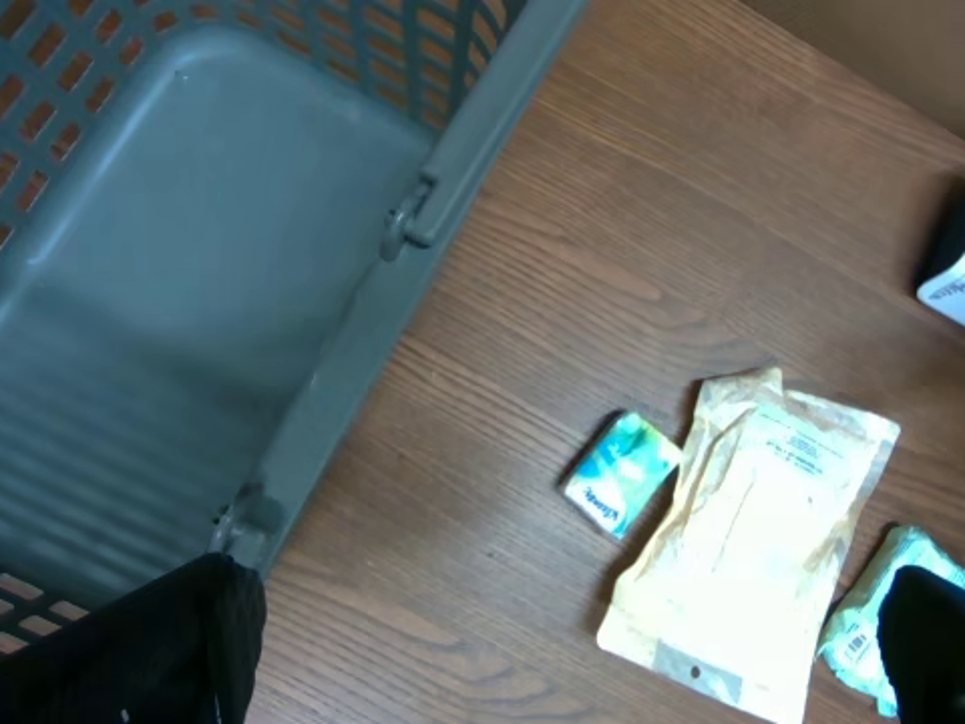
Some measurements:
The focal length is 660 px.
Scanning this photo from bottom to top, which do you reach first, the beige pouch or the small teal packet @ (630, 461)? the beige pouch
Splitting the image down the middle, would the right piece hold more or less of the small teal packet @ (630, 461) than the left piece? more
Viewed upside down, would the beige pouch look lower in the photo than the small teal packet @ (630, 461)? no
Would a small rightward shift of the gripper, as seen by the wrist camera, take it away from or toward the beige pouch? toward
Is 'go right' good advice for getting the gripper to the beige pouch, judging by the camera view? yes
